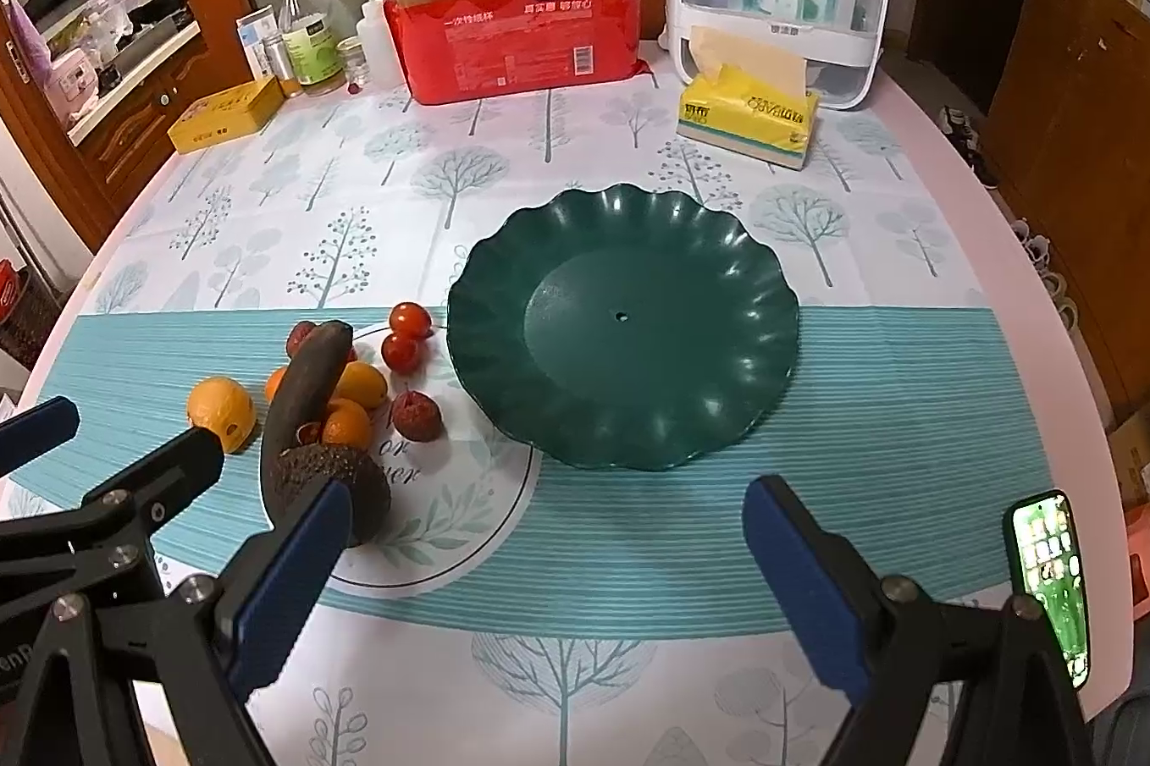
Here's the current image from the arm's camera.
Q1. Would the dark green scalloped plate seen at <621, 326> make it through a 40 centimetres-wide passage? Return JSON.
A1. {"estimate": true}

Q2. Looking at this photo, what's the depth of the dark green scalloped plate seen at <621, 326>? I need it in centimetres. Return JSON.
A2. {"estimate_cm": 35.4}

